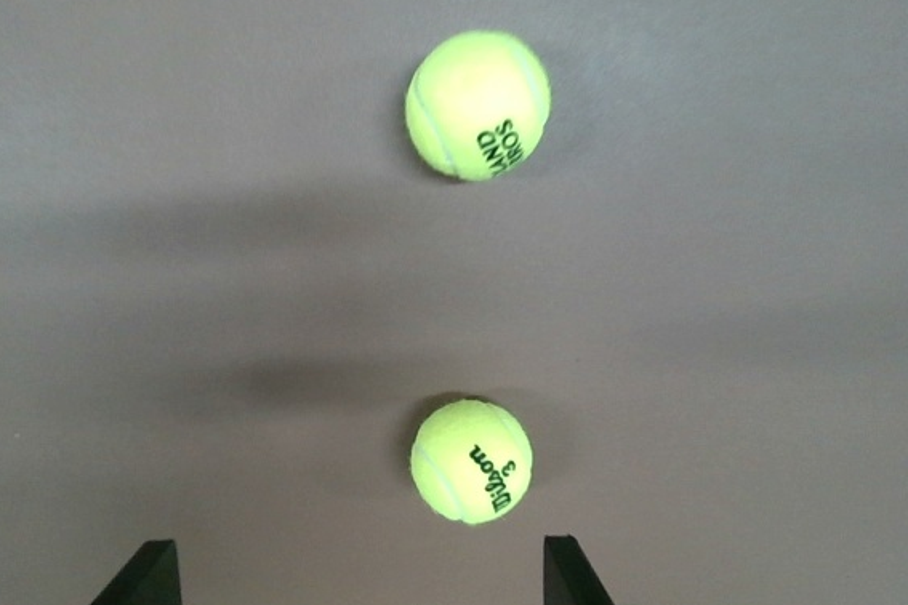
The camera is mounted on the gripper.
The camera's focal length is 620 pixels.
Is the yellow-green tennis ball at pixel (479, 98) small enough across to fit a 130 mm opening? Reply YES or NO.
YES
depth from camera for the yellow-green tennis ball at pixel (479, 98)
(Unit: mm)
271 mm
